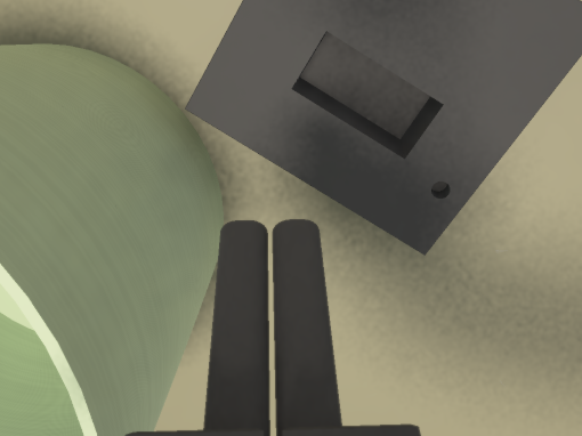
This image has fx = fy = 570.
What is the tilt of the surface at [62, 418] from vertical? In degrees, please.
4
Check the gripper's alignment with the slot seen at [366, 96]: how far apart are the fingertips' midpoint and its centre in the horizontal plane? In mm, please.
26
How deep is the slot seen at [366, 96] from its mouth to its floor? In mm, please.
36
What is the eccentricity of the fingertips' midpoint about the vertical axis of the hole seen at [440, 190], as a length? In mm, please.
67
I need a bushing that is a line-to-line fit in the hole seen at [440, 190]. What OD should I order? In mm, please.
8
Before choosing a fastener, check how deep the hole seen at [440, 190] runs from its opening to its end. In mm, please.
10
